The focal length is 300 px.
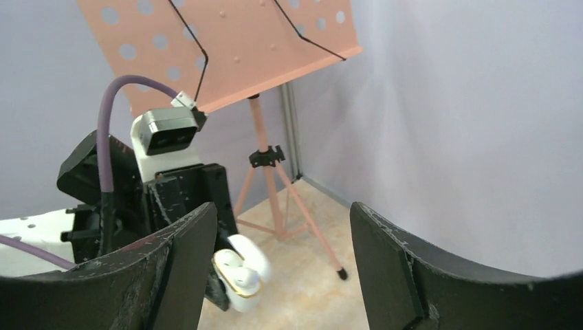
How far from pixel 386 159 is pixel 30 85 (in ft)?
2.39

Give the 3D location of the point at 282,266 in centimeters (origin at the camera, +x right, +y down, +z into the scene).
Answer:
(-2.1, 23.8, 71.3)

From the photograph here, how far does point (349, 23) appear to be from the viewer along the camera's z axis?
0.53 m

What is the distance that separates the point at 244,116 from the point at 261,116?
0.916 feet

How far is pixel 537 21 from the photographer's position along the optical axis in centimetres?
39.1

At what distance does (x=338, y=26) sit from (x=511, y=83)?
287 millimetres

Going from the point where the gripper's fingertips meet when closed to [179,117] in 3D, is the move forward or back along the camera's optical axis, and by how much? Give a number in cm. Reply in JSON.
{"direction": "forward", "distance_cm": 10.4}

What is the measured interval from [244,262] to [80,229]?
0.21 meters

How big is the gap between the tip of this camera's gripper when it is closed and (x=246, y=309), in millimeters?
133

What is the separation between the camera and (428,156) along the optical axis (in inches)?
24.11

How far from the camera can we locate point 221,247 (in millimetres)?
266

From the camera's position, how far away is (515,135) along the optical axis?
469 mm

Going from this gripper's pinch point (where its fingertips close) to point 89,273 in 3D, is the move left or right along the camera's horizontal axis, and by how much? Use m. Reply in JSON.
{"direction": "left", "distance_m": 0.039}

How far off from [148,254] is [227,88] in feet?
1.30

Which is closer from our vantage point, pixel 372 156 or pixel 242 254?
pixel 242 254

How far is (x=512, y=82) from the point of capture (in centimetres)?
44.2

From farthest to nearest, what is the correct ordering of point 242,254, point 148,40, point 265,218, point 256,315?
point 265,218
point 256,315
point 148,40
point 242,254

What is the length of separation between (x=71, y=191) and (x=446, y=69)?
1.863 feet

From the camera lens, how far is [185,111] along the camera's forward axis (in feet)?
0.85

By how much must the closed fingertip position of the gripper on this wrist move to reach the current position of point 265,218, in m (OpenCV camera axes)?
(-0.072, 0.128, 0.702)

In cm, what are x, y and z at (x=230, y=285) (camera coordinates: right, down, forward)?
(-4.7, 9.2, 23.0)

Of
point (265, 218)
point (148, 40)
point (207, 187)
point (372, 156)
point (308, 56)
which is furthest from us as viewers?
point (265, 218)

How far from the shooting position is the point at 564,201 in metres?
0.45

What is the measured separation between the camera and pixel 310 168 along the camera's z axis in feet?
3.24

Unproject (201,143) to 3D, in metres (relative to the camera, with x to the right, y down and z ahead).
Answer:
(-0.237, -0.062, 0.777)

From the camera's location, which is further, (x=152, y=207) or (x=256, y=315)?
(x=256, y=315)
